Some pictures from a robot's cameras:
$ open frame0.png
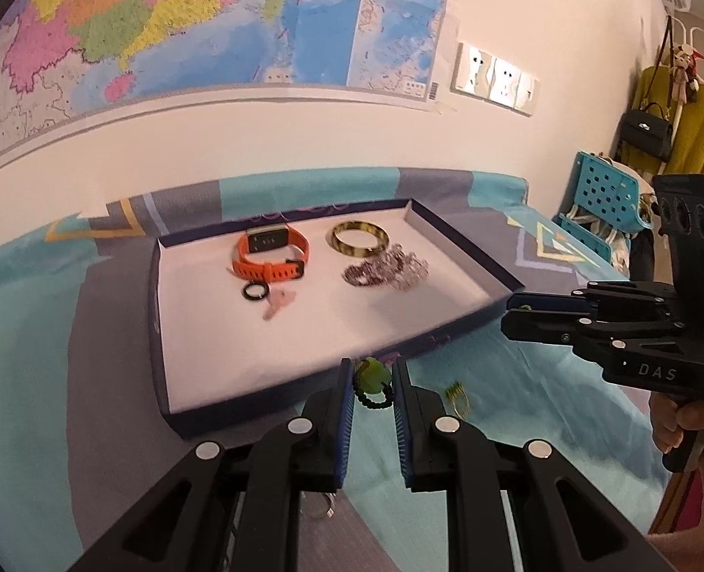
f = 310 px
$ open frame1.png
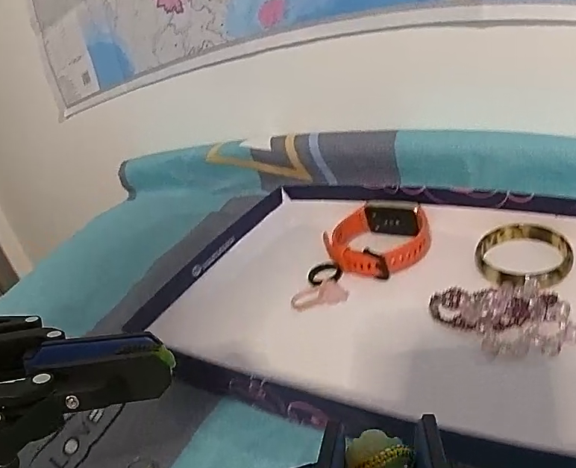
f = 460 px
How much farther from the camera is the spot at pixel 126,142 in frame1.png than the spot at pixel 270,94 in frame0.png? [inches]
14.8 inches
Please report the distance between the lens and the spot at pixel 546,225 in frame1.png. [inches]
10.4 inches
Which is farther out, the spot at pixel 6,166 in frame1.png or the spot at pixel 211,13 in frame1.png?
the spot at pixel 6,166 in frame1.png
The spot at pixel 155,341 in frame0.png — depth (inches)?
6.3 inches
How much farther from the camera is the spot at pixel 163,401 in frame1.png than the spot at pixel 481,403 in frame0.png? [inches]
2.5 inches
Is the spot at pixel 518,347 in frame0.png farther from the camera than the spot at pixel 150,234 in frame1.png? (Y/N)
N
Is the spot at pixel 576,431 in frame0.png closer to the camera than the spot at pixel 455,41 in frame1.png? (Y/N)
Y
